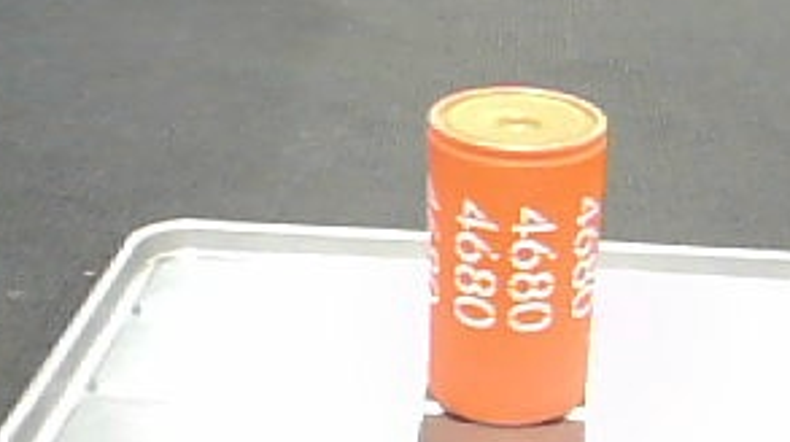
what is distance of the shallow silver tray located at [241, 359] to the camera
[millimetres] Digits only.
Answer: 386
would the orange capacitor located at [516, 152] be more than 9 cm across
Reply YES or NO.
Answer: NO
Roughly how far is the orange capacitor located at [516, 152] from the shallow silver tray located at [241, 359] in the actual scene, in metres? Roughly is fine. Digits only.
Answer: 0.11
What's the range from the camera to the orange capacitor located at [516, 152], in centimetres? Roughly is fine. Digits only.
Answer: 32
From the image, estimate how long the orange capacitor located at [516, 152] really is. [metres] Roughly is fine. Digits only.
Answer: 0.09
